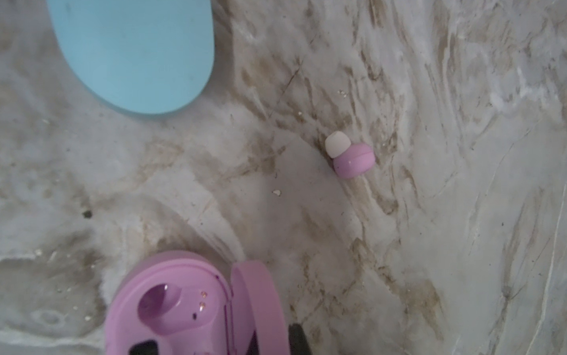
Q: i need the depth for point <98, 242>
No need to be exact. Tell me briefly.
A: In camera coordinates, point <98, 242> has a depth of 91 mm.
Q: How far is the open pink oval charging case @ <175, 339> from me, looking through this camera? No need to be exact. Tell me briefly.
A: The camera sees the open pink oval charging case @ <175, 339> at a depth of 88 mm.
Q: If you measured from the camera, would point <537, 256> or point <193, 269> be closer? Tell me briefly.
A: Comparing point <537, 256> with point <193, 269>, the nearer to the camera is point <193, 269>.
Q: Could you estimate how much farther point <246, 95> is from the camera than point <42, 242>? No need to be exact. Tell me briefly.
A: The depth gap between point <42, 242> and the farther point <246, 95> is 30 mm.
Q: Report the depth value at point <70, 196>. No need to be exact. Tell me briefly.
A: Looking through the camera, point <70, 196> is about 87 mm away.
